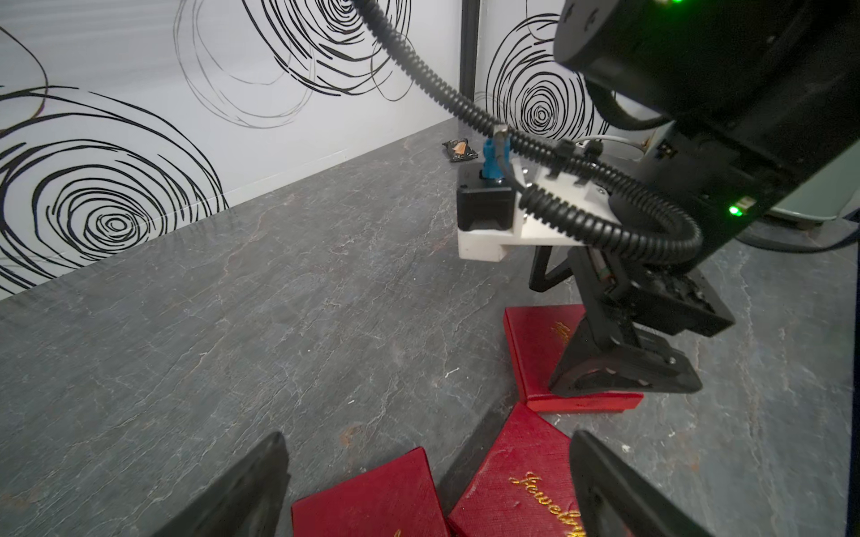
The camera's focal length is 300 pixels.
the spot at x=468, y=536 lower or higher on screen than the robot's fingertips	lower
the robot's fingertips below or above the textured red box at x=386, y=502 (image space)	above
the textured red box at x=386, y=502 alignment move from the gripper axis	24 mm left, 108 mm down
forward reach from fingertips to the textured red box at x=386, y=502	39 mm
